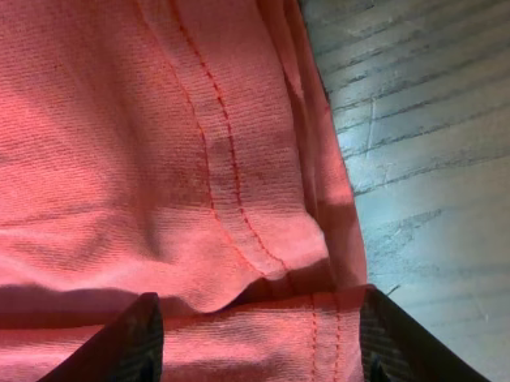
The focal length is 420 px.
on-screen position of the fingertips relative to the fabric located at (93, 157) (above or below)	below
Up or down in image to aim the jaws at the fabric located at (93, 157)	up
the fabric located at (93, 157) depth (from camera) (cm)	9
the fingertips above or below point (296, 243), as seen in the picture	below
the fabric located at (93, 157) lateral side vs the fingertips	left
